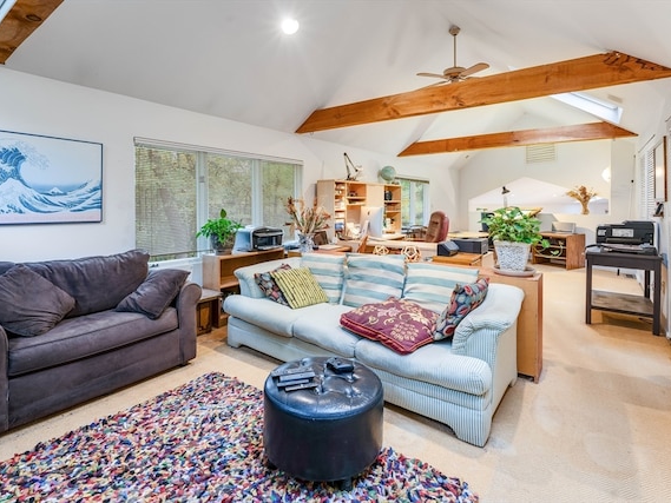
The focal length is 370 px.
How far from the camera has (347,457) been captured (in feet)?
5.31

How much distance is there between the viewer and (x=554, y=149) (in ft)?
27.4

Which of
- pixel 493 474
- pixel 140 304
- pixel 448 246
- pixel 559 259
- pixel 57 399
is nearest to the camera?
pixel 493 474

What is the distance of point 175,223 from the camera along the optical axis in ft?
13.3

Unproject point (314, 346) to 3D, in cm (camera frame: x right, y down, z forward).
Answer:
(-16, 71, 276)

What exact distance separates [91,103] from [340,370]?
126 inches

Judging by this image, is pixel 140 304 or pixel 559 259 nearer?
pixel 140 304

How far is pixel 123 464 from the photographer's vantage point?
1831mm

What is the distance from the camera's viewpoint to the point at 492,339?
81.0 inches

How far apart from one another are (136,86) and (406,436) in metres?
3.67

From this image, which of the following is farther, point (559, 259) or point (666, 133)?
point (559, 259)

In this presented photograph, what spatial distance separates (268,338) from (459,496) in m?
1.88

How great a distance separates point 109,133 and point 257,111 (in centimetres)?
172

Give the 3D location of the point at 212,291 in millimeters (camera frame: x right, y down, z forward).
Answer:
(-1304, 426, 3922)

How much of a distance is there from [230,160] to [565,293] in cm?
501

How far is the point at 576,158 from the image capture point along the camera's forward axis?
8048 millimetres

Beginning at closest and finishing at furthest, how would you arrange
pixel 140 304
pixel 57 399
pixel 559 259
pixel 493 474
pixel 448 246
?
1. pixel 493 474
2. pixel 57 399
3. pixel 140 304
4. pixel 448 246
5. pixel 559 259

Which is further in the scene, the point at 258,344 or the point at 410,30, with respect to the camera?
the point at 410,30

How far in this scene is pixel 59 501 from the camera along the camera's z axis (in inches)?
63.5

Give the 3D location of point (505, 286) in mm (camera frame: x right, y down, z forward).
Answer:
(1182, 246, 2570)

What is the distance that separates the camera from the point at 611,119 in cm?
541

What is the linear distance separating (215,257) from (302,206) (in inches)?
65.0

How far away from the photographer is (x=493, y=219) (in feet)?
8.68
